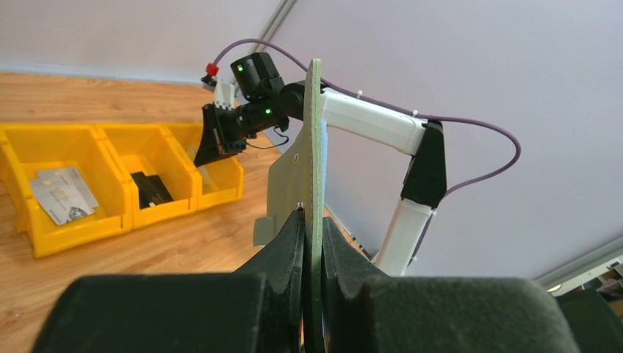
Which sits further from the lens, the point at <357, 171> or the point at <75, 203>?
the point at <357, 171>

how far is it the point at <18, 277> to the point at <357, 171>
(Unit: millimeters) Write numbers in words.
seven hundred sixty-three millimetres

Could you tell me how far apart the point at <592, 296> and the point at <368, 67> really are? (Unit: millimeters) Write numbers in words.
two thousand four hundred nineteen millimetres

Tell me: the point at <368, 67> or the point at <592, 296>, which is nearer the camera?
the point at <368, 67>

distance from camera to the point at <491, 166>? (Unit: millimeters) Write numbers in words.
seven hundred seventy-eight millimetres

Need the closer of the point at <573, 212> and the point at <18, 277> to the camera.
the point at <18, 277>

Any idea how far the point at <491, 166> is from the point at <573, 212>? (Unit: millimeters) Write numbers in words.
one hundred ninety-nine millimetres

